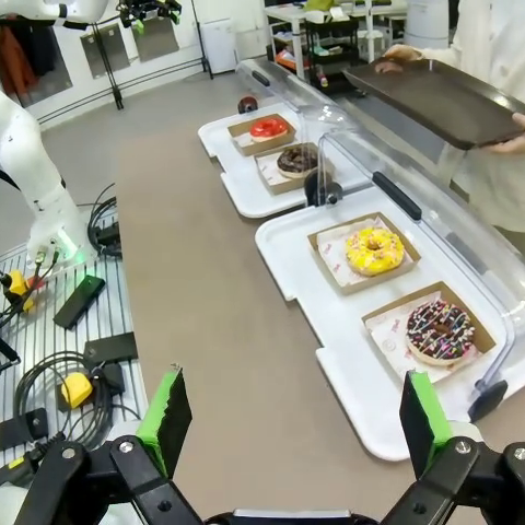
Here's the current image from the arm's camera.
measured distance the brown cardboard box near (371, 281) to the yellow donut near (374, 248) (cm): 7
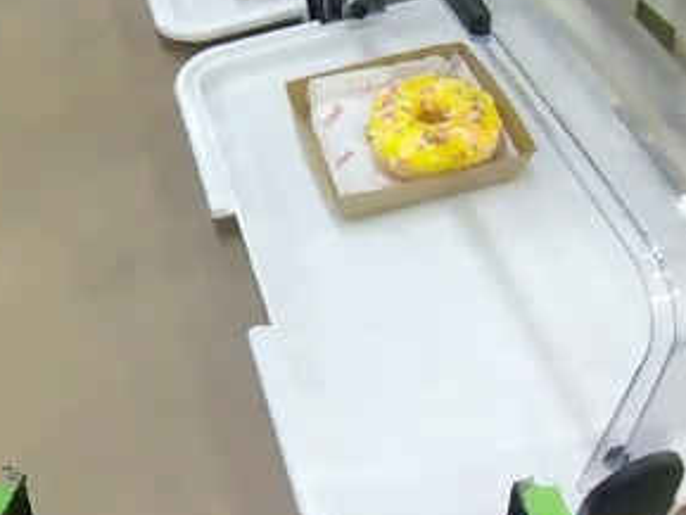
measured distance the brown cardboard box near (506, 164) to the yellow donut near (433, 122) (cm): 6
